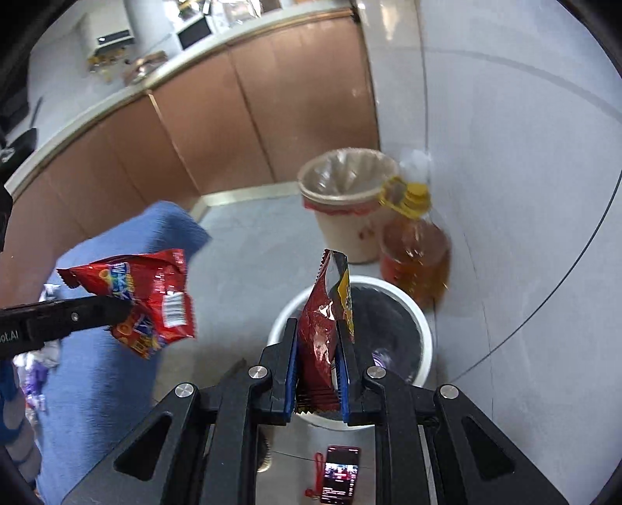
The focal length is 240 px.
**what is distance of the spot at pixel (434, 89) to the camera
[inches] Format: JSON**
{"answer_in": 15.4}

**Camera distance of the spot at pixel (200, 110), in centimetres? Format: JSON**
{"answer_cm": 74.9}

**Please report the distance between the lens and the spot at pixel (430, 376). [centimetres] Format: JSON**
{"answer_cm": 48.8}

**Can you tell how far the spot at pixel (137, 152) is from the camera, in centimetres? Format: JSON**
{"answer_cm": 70.1}

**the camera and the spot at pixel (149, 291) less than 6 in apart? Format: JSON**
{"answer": true}

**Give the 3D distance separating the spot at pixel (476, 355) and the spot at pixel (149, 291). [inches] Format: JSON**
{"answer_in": 15.5}

